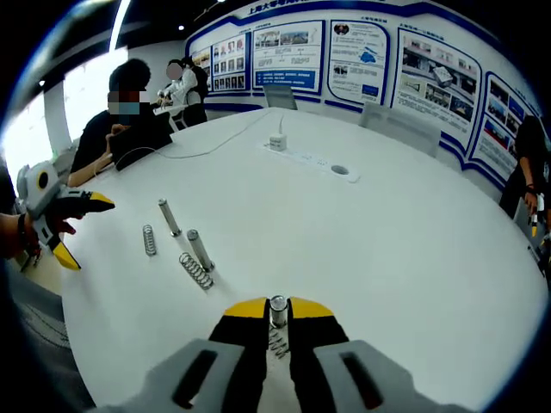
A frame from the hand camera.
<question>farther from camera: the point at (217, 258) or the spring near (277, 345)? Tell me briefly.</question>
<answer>Looks like the point at (217, 258).</answer>
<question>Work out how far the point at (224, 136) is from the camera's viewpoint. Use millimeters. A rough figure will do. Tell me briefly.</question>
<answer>Maybe 542 mm.</answer>
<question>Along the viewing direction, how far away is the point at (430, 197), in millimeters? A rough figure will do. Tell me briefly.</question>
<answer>Around 326 mm.</answer>
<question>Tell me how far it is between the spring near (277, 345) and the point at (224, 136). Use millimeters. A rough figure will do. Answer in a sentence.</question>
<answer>It's about 582 mm.</answer>
